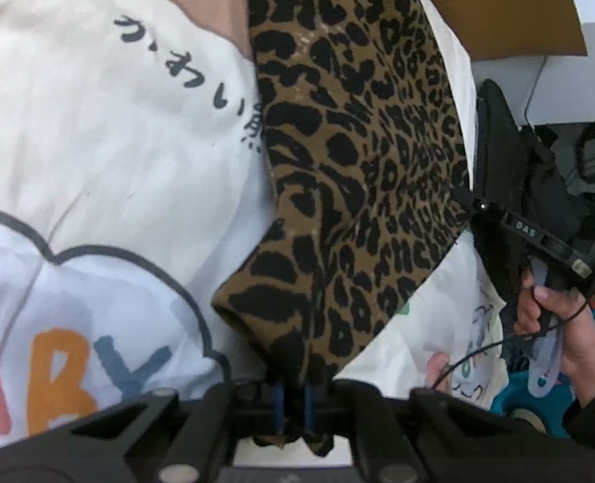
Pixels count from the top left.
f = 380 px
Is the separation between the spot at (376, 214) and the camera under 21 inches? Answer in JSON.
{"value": true}
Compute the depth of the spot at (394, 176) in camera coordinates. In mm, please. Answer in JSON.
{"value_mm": 232}
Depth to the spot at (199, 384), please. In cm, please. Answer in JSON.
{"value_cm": 13.1}
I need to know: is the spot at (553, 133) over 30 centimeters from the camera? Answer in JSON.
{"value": true}
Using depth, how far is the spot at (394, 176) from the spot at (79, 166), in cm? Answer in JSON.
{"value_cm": 18.5}
